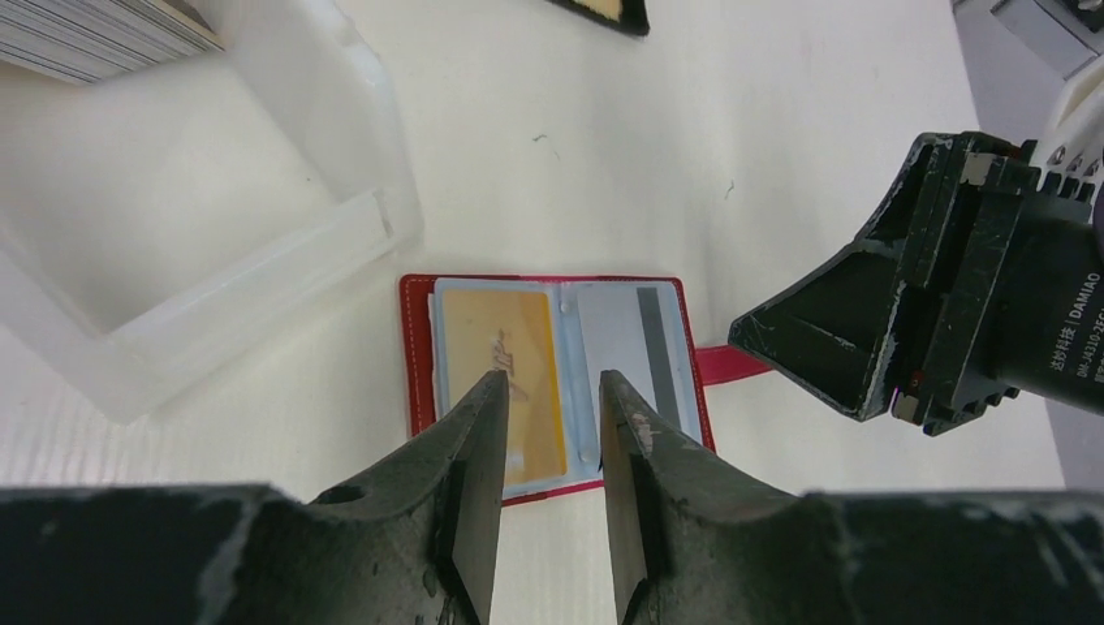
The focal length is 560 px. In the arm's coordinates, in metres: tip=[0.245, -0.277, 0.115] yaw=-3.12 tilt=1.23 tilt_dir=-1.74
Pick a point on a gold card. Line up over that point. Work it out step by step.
Gold card: at (496, 322)
Spot straight below the gripper: (436, 424)
Error right in the picture ≈ 0.022 m
Error up in the picture ≈ 0.045 m
Picture right, in the arm's axes = (cos(yaw), sin(yaw)) = (cos(-3.12), sin(-3.12)) = (-1.000, -0.022)
Picture up, in the arm's axes = (-sin(yaw), cos(yaw)) = (0.022, -1.000)
Move = error right · picture right + error up · picture up = 0.022 · (-1.000, -0.022) + 0.045 · (0.022, -1.000) = (-0.021, -0.045) m
Goal = tip + move = (0.245, -0.277) + (-0.021, -0.045) = (0.224, -0.322) m
Length of the move = √((-0.021)² + (-0.045)²) = 0.050 m
Lined up before moving (within 0.02 m)? 0.050 ≥ 0.02, so no
